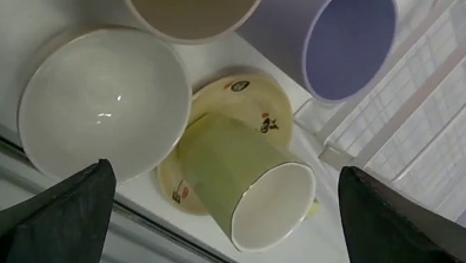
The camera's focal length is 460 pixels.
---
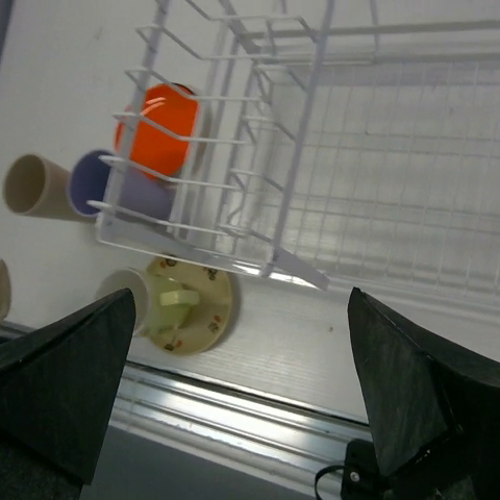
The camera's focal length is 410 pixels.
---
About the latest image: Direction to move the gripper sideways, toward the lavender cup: left.
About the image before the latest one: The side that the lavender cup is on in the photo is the right.
